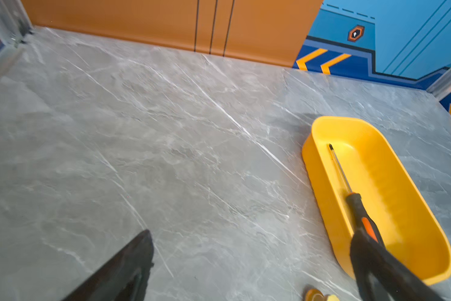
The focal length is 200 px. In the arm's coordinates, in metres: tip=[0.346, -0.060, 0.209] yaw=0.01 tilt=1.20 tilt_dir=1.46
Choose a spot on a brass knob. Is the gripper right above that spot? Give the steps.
Brass knob: at (314, 295)
Where the gripper would land: (205, 288)
Error right in the picture: about 0.130 m
Error up in the picture: about -0.007 m
Picture right, in the arm's axes = (cos(yaw), sin(yaw)) = (cos(0.01), sin(0.01)) = (1.000, 0.010)
Picture up, in the arm's axes = (-sin(yaw), cos(yaw)) = (-0.010, 1.000)
Move = error right * picture right + error up * picture up = 0.130 * (1.000, 0.010) + (-0.007) * (-0.010, 1.000) = (0.130, -0.006) m
Target = tip + move = (0.346, -0.060) + (0.130, -0.006) = (0.476, -0.066) m
Distance to move = sqrt(0.130^2 + (-0.006)^2) = 0.130 m
Lined up (within 0.02 m)? 0.130 >= 0.02, so no
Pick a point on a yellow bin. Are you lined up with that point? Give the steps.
Yellow bin: at (397, 208)
Where the gripper would land: (205, 288)
Error right in the picture: about 0.313 m
Error up in the picture: about 0.106 m
Picture right, in the arm's axes = (cos(yaw), sin(yaw)) = (cos(0.01), sin(0.01)) = (1.000, 0.010)
Picture up, in the arm's axes = (-sin(yaw), cos(yaw)) = (-0.010, 1.000)
Move = error right * picture right + error up * picture up = 0.313 * (1.000, 0.010) + 0.106 * (-0.010, 1.000) = (0.312, 0.109) m
Target = tip + move = (0.346, -0.060) + (0.312, 0.109) = (0.658, 0.049) m
Distance to move = sqrt(0.312^2 + 0.109^2) = 0.330 m
Lined up (within 0.02 m)? 0.330 >= 0.02, so no
